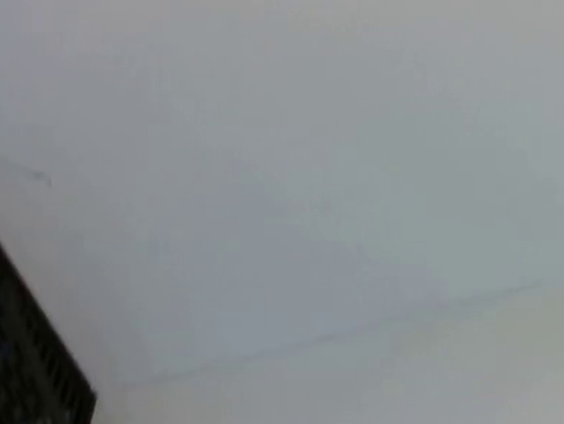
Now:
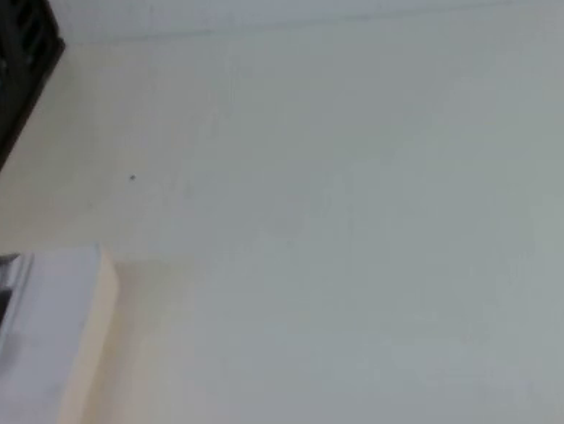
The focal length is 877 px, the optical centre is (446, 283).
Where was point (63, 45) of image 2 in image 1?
[94, 398]
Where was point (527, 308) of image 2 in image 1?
out of view
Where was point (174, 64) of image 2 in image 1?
[186, 402]
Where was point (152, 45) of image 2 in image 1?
[166, 384]
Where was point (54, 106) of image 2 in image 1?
out of view
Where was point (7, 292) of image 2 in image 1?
out of view
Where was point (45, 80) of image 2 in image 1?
out of view
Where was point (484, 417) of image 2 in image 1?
out of view
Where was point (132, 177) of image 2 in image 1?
out of view
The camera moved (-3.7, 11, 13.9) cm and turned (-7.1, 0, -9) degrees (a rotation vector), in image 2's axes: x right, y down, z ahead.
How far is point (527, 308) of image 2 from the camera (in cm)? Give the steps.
Match in image 1: out of view, so can't triangulate
Depth ~ 36.3 cm
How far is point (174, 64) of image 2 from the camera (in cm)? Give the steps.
Match in image 1: (186, 402)
Lens distortion: small
Corrected for the turn = (186, 402) rotated by (7.1, 0, 9) degrees = (181, 251)
Parallax in y = 251 - 64 = 187 px
Pixels from centre = 251 - 283 = -32 px
Depth = (focal length * move down - pixels from centre * move ahead) / parallax = (877 * 11 - (-32) * 13.9) / 187 = (9647 - (-444.8)) / 187 = 10091.8 / 187 = 54.0 cm
